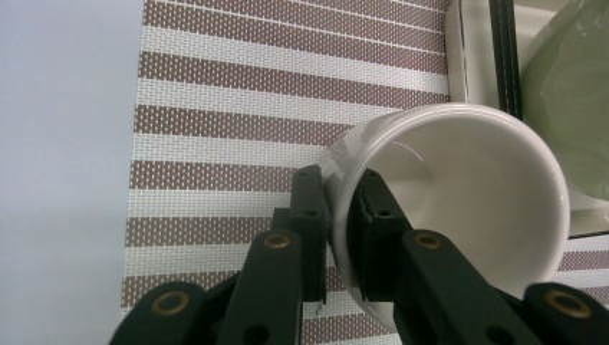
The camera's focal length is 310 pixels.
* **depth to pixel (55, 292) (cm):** 11.3
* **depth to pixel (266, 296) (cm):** 5.6
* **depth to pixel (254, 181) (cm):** 13.8
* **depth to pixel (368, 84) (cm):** 15.9
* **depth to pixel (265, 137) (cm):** 14.1
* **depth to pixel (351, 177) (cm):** 8.7
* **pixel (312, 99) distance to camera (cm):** 14.9
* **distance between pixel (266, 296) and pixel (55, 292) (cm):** 10.4
